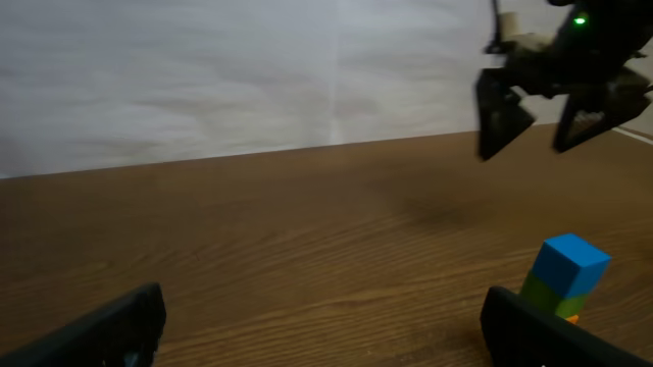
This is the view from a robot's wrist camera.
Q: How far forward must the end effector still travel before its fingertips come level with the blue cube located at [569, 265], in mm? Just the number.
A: 97
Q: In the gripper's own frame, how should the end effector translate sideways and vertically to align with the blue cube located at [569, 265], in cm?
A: right by 14.8, then down by 6.0
